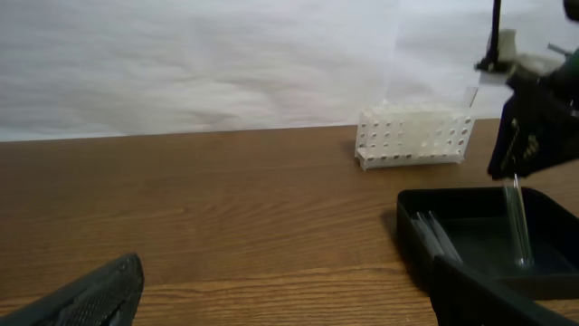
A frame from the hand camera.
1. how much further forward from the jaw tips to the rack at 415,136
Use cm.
38.1cm.
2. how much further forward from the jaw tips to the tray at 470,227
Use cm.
23.1cm.
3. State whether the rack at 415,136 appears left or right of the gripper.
Right.
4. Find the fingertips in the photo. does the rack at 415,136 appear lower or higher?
Higher.
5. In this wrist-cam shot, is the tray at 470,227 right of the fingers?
Yes.
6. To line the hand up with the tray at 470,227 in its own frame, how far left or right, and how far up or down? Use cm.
21.8cm right; 15.8cm down.
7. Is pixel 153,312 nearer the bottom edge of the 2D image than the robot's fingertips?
Yes.
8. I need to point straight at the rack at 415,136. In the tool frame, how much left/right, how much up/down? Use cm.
18.8cm right; 9.6cm down.
